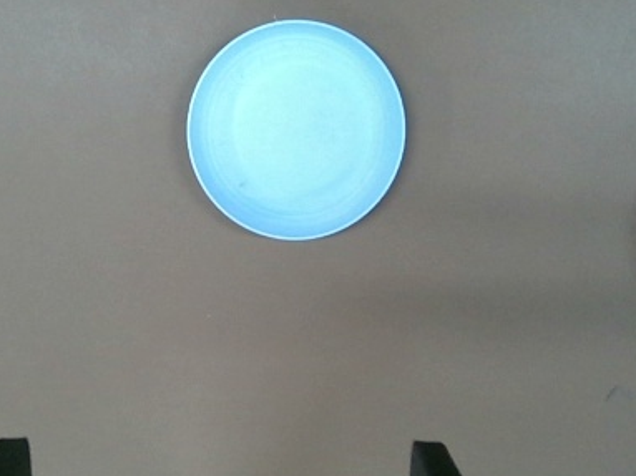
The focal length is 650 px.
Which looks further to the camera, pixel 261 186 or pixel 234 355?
pixel 234 355

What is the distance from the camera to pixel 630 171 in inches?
24.90

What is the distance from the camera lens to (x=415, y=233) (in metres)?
0.638

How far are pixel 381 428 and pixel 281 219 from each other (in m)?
0.247

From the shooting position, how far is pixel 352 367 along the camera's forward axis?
0.664 m

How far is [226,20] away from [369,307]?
31.0cm

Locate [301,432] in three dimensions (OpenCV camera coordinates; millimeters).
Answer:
(-18, 204, 677)

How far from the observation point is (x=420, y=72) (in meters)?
0.607

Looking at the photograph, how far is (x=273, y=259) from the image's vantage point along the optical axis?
638mm

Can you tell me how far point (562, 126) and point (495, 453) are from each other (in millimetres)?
339

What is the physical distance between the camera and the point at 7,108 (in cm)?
59.9

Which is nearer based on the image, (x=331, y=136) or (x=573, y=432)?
(x=331, y=136)

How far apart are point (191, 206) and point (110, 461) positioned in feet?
0.973

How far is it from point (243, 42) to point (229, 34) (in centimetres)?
2.4

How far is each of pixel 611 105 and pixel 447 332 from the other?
264 millimetres

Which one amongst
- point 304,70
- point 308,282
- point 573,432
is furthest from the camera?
point 573,432

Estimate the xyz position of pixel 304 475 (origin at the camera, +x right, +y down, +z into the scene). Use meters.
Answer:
(-0.015, 0.253, 0.688)

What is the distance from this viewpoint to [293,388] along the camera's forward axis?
0.667 meters

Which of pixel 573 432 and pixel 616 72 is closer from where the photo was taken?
pixel 616 72

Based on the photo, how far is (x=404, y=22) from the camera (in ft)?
1.960

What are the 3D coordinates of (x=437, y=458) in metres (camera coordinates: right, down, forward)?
(0.026, 0.048, 0.142)

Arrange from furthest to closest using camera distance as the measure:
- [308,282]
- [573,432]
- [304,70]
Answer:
[573,432] > [308,282] > [304,70]

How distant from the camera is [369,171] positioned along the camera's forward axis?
0.607 metres
